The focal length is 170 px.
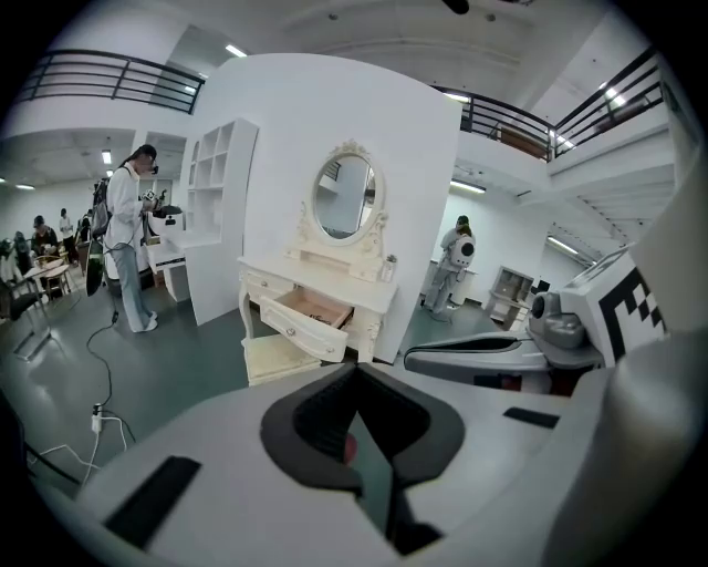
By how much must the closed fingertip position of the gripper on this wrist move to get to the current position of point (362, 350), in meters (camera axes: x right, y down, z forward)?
(0.035, 0.282, 0.676)

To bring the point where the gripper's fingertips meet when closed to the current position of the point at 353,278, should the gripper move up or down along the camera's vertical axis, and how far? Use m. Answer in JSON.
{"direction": "up", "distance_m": 0.078}

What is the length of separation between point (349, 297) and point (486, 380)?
2.246 feet

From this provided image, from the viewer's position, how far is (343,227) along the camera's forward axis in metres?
1.109

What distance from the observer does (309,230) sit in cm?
117.3

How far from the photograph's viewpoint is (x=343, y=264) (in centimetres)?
111.4

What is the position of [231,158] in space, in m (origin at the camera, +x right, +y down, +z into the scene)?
(-1.055, -1.074, 1.051)

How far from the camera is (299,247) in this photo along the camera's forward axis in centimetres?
112.1

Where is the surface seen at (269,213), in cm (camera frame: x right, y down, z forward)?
(-72.7, -60.0, 129.0)

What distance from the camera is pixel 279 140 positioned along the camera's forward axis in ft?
3.543

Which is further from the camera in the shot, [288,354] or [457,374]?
[288,354]

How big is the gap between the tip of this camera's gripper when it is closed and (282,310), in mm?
568

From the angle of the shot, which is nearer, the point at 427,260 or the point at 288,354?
the point at 288,354

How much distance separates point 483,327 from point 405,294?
2.604 meters

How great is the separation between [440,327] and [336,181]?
2.375 m

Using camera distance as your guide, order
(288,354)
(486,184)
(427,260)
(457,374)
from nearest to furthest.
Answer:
(457,374) → (288,354) → (427,260) → (486,184)

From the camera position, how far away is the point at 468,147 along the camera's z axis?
67.04 inches

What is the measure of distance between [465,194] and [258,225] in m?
3.719

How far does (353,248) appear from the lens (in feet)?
3.576

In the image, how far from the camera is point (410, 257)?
1.003 metres

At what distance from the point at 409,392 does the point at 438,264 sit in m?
2.959

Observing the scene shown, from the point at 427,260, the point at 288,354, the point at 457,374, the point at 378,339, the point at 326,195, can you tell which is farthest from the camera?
the point at 378,339

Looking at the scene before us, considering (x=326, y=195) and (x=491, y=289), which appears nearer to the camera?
(x=326, y=195)

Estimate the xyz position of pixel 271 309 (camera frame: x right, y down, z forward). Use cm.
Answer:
(-32.8, 10.8, 62.4)

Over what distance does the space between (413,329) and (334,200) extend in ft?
6.117

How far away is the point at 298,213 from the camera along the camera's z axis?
1.179 meters

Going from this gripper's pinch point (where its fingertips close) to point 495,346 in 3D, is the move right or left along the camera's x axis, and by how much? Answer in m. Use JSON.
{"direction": "right", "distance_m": 0.093}
